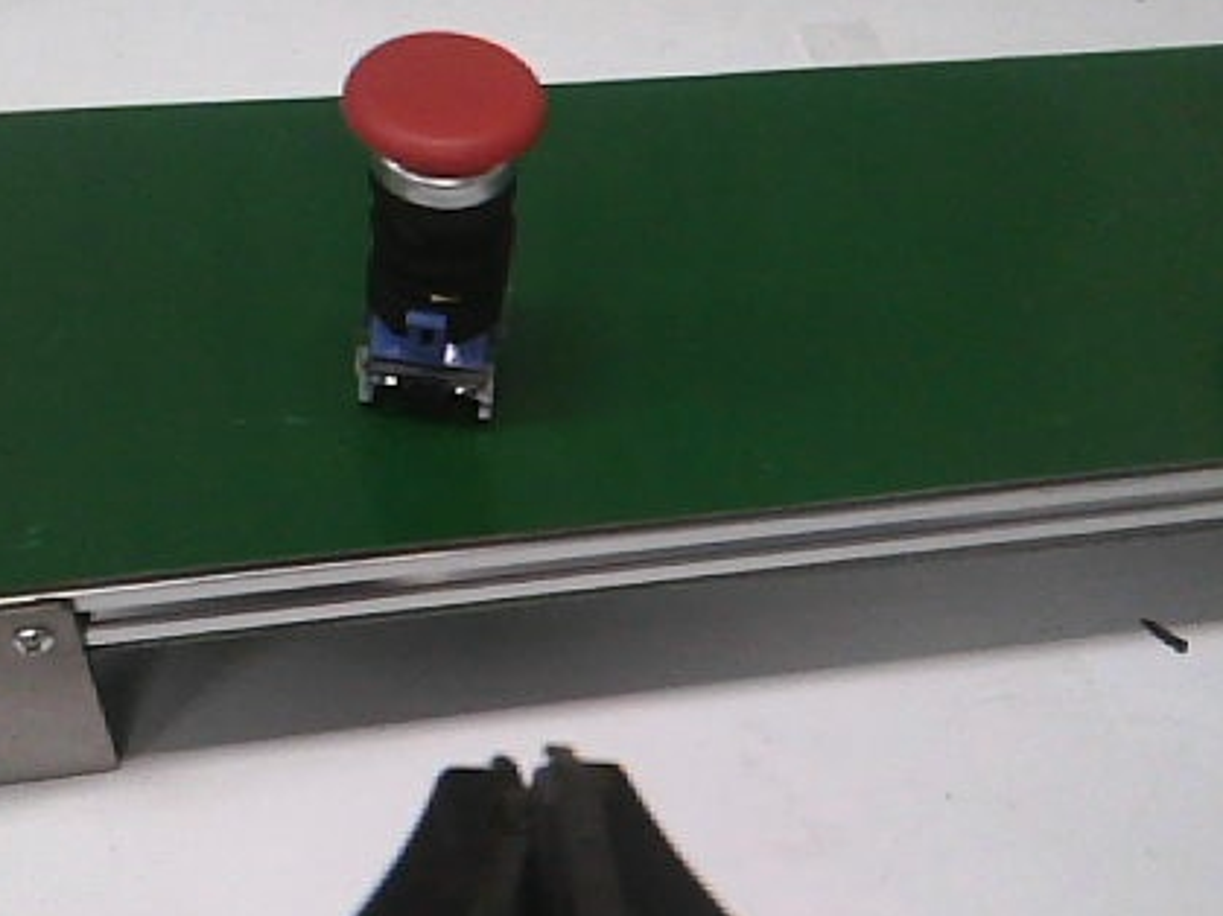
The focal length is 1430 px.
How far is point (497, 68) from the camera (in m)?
0.277
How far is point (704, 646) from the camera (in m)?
0.373
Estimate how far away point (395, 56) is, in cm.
27.5
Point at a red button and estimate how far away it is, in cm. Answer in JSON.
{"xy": [445, 100], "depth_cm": 26.9}
